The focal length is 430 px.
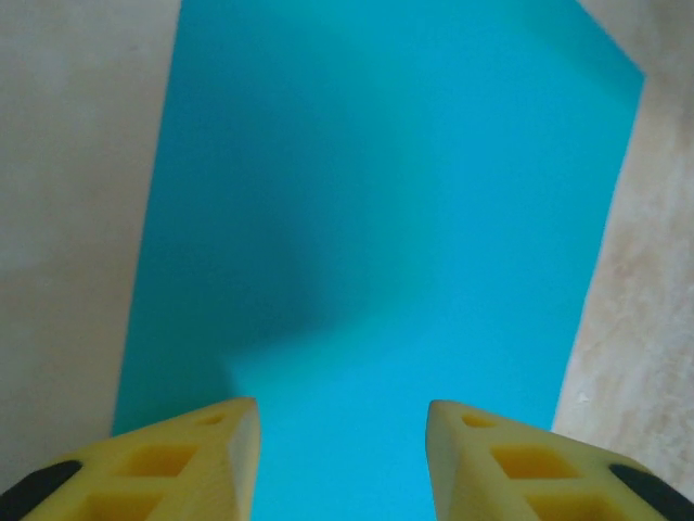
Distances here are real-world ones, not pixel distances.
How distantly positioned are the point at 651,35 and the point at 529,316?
135 millimetres

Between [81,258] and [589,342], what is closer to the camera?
[81,258]

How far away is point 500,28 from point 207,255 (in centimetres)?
10.9

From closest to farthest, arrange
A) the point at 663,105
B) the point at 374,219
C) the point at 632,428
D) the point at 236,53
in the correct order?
the point at 236,53
the point at 374,219
the point at 663,105
the point at 632,428

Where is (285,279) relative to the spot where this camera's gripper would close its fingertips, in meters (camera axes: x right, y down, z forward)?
(-0.013, -0.031, 0.006)

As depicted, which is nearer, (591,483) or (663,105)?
(591,483)

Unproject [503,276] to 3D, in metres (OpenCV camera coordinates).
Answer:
(0.059, 0.004, 0.154)

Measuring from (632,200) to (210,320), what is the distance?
212 mm

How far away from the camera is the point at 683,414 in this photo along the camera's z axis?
0.360 m

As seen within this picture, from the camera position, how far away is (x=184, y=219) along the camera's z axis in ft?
0.275

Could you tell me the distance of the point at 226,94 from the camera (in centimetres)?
8.4

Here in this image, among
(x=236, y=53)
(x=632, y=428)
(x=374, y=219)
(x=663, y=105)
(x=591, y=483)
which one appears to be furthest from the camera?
(x=632, y=428)

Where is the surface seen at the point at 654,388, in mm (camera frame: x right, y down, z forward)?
(220, 86, 294)

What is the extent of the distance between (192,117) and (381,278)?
2.48 inches

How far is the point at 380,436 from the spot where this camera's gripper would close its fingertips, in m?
0.044

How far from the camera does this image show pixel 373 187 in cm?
11.0

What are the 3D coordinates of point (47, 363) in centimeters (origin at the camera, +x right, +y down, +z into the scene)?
(-5.2, 1.7, 7.5)

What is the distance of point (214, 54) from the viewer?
0.264ft

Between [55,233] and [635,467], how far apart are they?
100 mm

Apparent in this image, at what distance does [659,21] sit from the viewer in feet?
0.608

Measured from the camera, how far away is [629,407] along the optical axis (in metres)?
0.271

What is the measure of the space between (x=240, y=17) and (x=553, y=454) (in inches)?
3.80

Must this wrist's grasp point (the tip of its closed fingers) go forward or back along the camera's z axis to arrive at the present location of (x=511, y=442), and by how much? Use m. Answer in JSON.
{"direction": "back", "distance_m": 0.022}

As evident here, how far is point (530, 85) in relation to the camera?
0.461 feet

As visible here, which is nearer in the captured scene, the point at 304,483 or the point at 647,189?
the point at 304,483

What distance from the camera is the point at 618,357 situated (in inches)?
9.46

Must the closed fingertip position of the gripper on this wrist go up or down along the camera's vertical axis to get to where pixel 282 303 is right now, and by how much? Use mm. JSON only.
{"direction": "up", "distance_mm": 25}
